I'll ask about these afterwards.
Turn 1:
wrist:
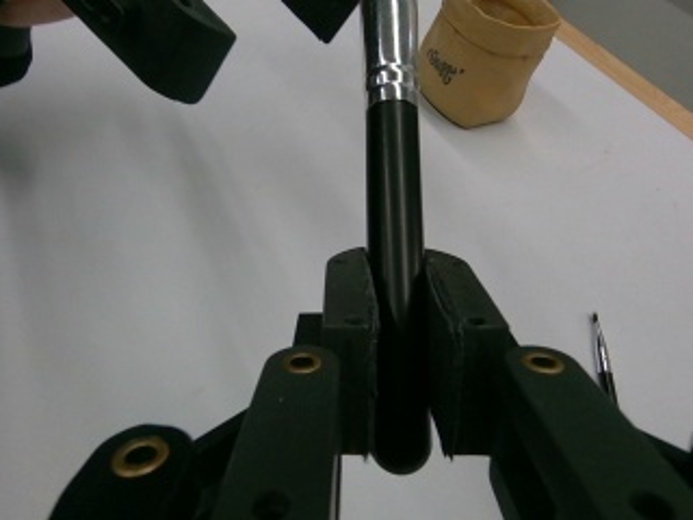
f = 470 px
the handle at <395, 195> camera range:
0.09 m
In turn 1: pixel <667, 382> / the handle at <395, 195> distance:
0.22 m
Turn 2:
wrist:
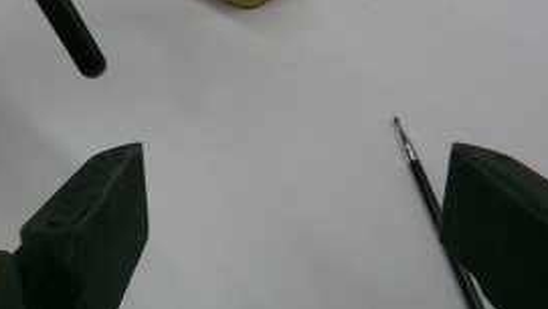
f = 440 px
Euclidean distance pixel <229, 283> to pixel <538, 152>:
0.18 m
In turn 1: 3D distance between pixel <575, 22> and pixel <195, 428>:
1.59 m
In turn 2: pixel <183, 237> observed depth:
0.22 m
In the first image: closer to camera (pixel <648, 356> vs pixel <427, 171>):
pixel <648, 356>
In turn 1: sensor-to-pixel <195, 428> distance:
0.18 m
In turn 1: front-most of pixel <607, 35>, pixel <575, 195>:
pixel <575, 195>
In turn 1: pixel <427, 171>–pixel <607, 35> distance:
1.36 m
